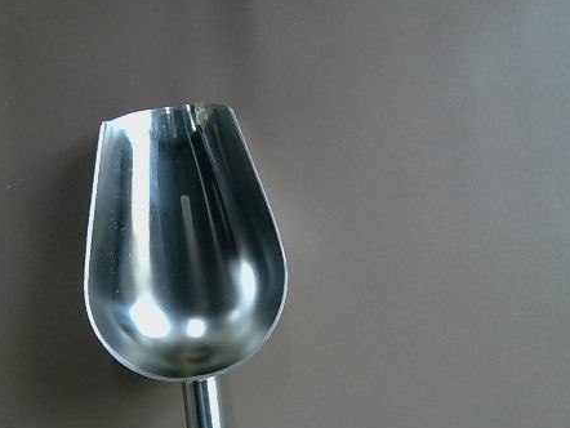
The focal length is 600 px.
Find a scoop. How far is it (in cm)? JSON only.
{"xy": [187, 263], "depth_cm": 30.1}
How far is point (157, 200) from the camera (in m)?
0.306
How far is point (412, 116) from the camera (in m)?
0.328
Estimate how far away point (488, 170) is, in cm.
32.7
